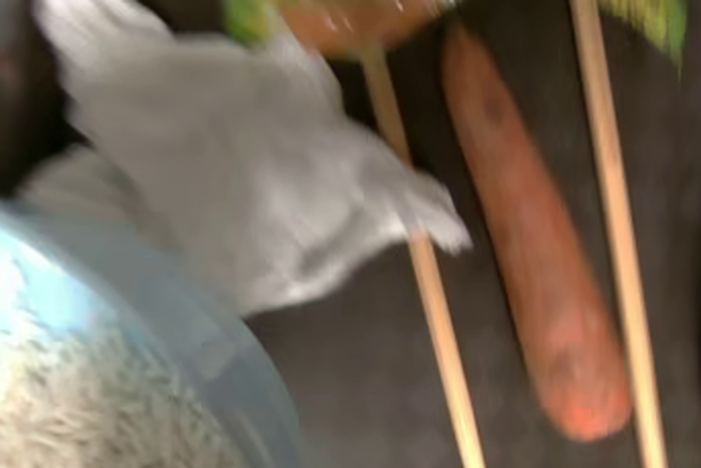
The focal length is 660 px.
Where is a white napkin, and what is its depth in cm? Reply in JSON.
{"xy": [232, 167], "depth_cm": 19.7}
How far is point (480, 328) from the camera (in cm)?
21.6
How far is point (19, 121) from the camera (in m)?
0.202
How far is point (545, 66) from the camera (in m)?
0.215
